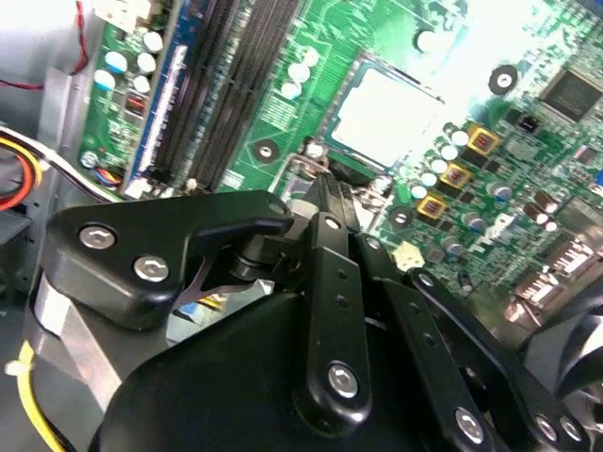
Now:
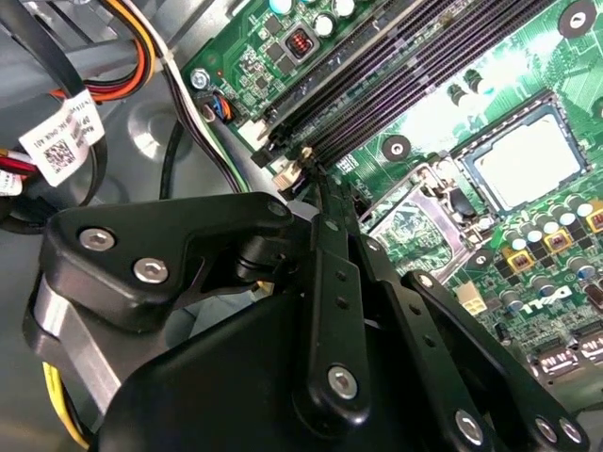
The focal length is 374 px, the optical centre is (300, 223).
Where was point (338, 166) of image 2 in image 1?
[228, 184]
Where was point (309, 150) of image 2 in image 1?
[193, 181]
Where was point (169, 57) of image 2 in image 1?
[52, 155]
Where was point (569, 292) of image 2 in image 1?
[510, 218]
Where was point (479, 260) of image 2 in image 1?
[399, 219]
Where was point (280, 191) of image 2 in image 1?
hidden
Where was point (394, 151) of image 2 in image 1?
[265, 154]
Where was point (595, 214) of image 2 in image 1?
[475, 137]
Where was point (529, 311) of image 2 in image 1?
[482, 249]
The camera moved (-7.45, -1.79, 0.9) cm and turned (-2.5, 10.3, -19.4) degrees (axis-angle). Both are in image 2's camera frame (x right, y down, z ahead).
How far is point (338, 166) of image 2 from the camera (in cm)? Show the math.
In image 1: (228, 184)
Lens distortion: small
With the camera's turn undone = (228, 184) rotated by (2.5, -10.3, 19.4) degrees = (177, 131)
Disparity in x = 177 - 338 = -161 px
Pixels from centre = 177 - 300 = -123 px
Depth = (focal length * move right - pixels from centre * move ahead) / disparity = (374 * (-7.45) - (-123) * 0.9) / (-161) = (-2786.3 - (-110.7)) / (-161) = -2675.6 / (-161) = 16.6 cm
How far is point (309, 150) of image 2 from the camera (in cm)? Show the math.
In image 1: (193, 181)
Lens distortion: small
With the camera's turn undone = (193, 181) rotated by (2.5, -10.3, 19.4) degrees = (141, 114)
Disparity in x = 141 - 309 = -168 px
Pixels from centre = 141 - 300 = -159 px
Depth = (focal length * move right - pixels from centre * move ahead) / disparity = (374 * (-7.45) - (-159) * 0.9) / (-168) = (-2786.3 - (-143.1)) / (-168) = -2643.2 / (-168) = 15.7 cm
